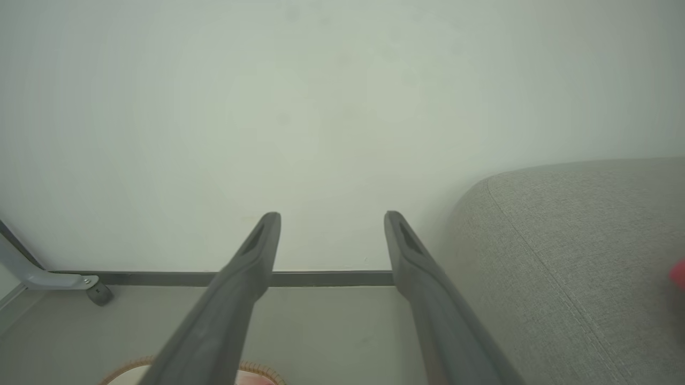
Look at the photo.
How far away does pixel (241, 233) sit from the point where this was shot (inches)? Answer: 22.0 in or so.
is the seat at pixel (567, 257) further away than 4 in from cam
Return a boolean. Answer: true
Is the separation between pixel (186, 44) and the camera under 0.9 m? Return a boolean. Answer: true
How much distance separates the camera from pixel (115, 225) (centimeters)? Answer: Looks like 57.6 cm.
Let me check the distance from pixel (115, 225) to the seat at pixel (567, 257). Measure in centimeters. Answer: ~79.6 cm
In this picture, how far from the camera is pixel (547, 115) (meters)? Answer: 0.370 m, roughly.
